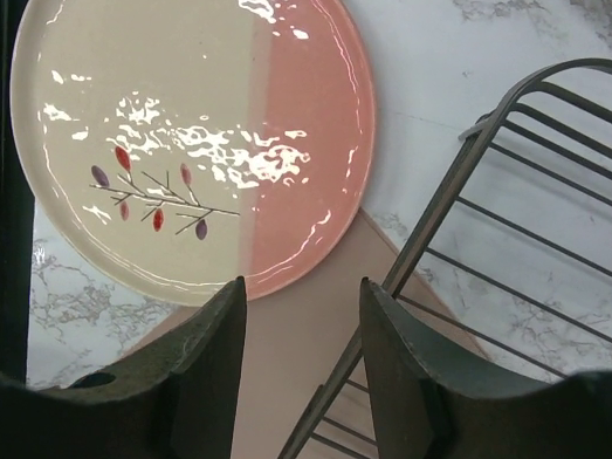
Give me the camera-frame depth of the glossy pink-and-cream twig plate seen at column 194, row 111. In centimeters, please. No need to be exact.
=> ~25 cm
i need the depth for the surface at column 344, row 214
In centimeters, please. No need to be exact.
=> ~25 cm
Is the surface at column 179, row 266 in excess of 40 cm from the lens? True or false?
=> False
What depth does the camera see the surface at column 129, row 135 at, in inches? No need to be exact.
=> ~10 in
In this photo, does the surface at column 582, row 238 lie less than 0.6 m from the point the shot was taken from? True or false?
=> True
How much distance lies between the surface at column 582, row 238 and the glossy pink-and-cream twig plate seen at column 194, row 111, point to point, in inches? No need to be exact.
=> ~9 in
